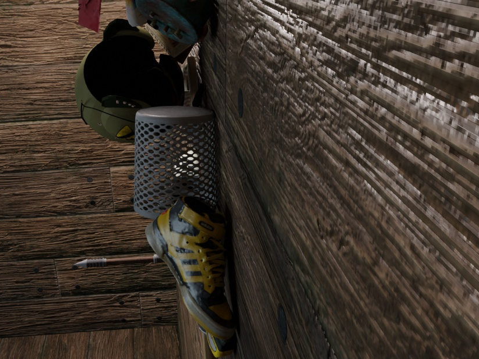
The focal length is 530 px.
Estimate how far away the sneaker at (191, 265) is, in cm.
86.2
